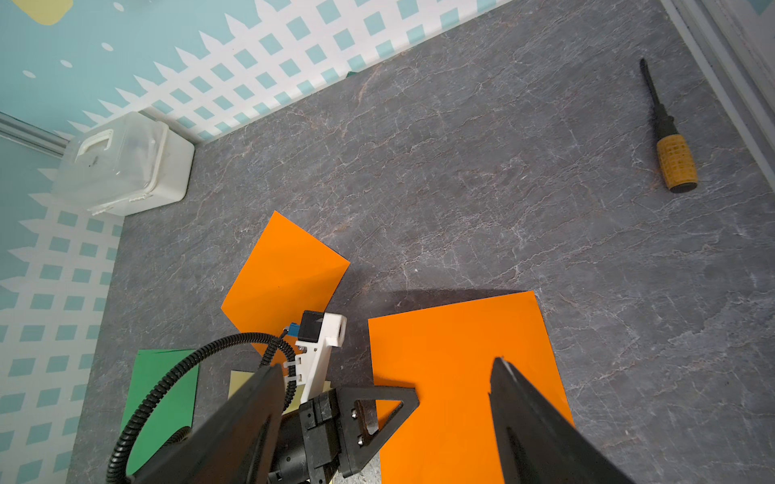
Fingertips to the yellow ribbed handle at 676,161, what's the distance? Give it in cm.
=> 36.6
